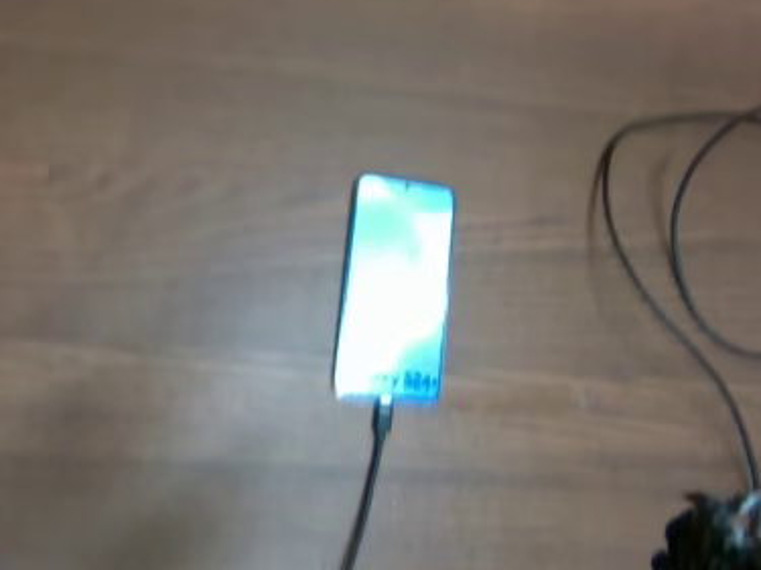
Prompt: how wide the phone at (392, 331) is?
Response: 7.6 centimeters

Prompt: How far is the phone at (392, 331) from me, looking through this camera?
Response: 45.9 centimeters

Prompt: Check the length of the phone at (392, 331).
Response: 15.8 centimeters

